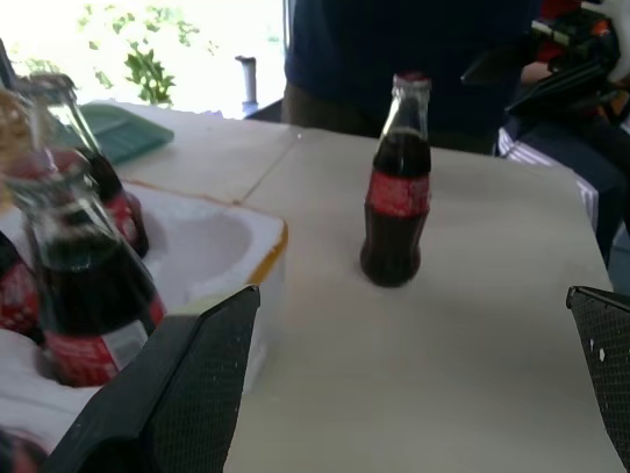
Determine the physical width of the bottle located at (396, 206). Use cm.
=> Probably around 4 cm.
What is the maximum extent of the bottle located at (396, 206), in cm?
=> About 17 cm, I think.
